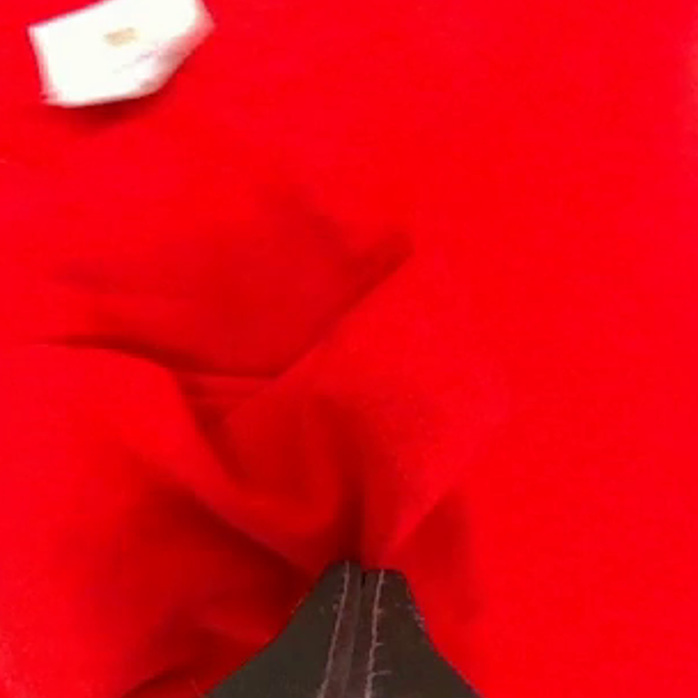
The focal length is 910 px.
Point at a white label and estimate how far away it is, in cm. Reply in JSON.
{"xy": [111, 51], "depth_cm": 14.2}
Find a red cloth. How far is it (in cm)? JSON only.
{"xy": [428, 292], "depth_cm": 15.3}
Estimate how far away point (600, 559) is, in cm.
16.1
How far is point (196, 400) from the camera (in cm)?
15.7
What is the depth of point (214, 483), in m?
0.154
